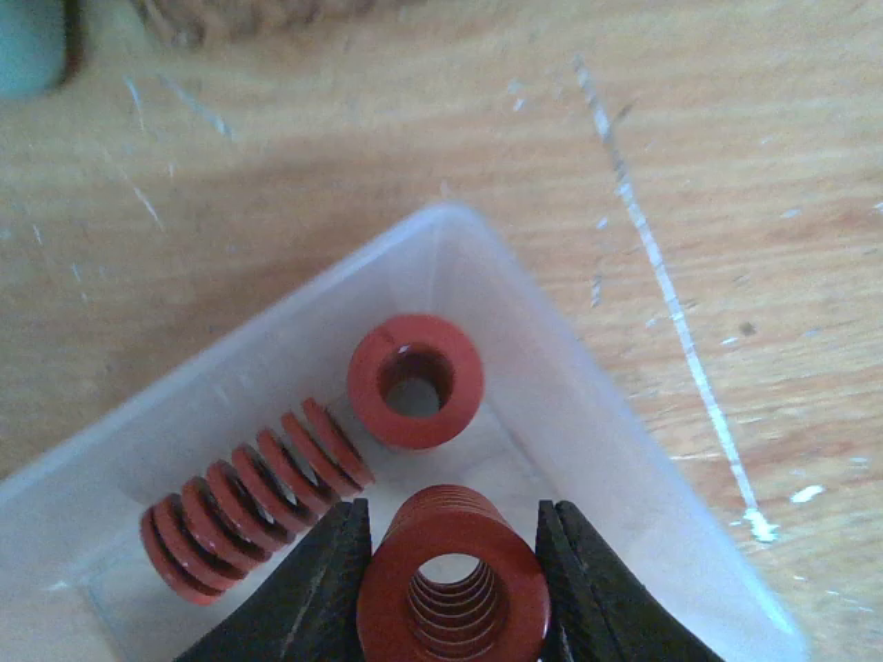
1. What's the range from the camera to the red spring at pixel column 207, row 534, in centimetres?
That's 12.7cm.
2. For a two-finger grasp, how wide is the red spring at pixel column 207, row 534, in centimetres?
I'd say 2.6cm.
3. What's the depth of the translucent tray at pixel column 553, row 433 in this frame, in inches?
About 6.7in.
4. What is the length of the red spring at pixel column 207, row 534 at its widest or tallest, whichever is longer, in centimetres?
That's around 5.3cm.
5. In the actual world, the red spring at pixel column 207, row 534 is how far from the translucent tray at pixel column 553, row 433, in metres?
roughly 0.101m
